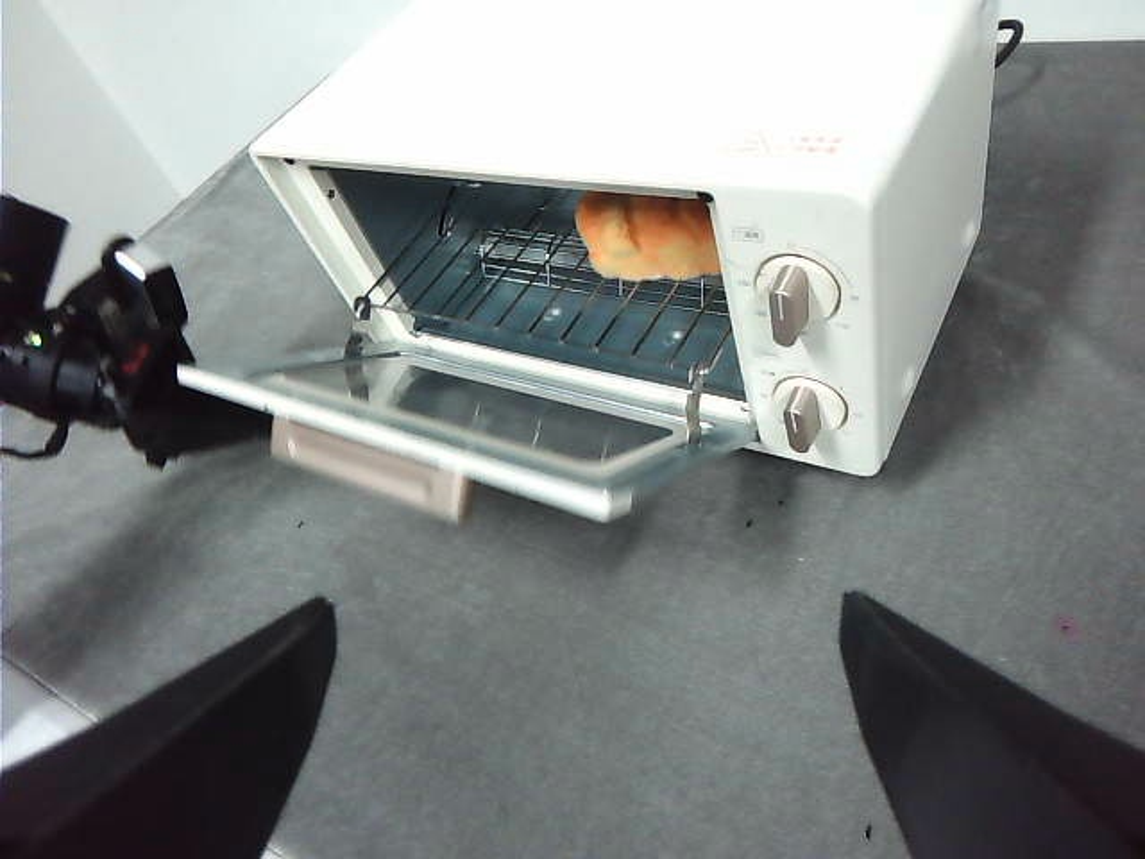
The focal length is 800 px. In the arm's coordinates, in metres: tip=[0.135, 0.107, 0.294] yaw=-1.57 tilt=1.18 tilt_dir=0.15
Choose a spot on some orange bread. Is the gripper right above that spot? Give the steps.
Orange bread: at (648, 238)
Where the gripper would land: below the image
Gap right in the image ≈ -0.008 m
Gap up in the image ≈ 0.286 m
Image right, in the arm's axes = (cos(yaw), sin(yaw)) = (cos(-1.57), sin(-1.57)) = (0.001, -1.000)
Image up, in the arm's axes = (-sin(yaw), cos(yaw)) = (1.000, 0.001)
Move = gap right · image right + gap up · image up = -0.008 · (0.001, -1.000) + 0.286 · (1.000, 0.001) = (0.286, 0.008) m
Target = tip + move = (0.135, 0.107) + (0.286, 0.008) = (0.421, 0.115) m
Distance to move = √(0.286² + 0.008²) = 0.286 m
Lined up (within 0.02 m)? 0.286 ≥ 0.02, so no
